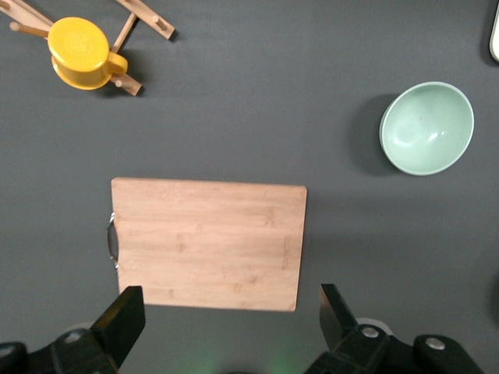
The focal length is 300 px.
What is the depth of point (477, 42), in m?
0.459
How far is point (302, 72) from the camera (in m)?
0.473
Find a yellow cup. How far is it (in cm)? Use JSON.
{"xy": [83, 61], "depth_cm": 37.7}
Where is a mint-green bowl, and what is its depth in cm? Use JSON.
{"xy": [426, 125], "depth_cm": 48.0}
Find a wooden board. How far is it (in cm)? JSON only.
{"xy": [207, 245], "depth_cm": 53.3}
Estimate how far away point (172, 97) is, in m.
0.484
